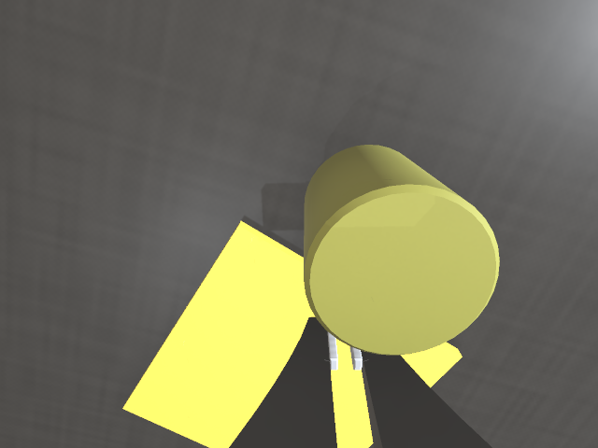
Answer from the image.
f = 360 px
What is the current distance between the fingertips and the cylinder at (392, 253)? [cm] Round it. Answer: The separation between the fingertips and the cylinder at (392, 253) measures 5 cm.
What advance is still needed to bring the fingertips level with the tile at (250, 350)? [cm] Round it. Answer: Only counting the approach direction, the tile at (250, 350) is forward of the fingertip plane by 1 cm.
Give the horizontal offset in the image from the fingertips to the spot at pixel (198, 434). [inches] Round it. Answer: The arm's lateral step to align the jaws with the spot at pixel (198, 434) is 2 in left.
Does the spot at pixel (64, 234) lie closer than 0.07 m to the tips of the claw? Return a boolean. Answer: False
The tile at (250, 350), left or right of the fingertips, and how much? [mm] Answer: The side-to-side move that centers the gripper on the tile at (250, 350) is 32 mm left.
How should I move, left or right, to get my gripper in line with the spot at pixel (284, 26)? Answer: In this image, the spot at pixel (284, 26) sits on the gripper's left.
